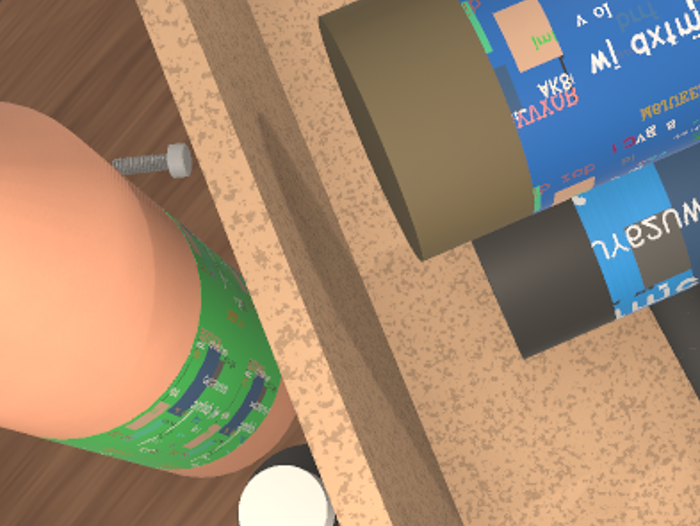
(1) Camera distance of the bottle at column 22, row 284? In millimeters, please.
Solution: Its depth is about 358 millimetres.
(2) What's the front-to-back distance from the point at column 11, row 380 to the point at column 444, row 355, relative to the camera? In millimeters, please.
Solution: by 218 millimetres
(3) depth of the point at column 501, row 20
In millimeters, please.
Solution: I'd say 419 millimetres.
(4) Depth reading at the point at column 613, row 175? In millimeters, please.
Solution: That's 450 millimetres.
(5) From where this photo was taken, how far away is the point at column 488, row 264? In millimeters, please.
Solution: Its depth is about 508 millimetres.
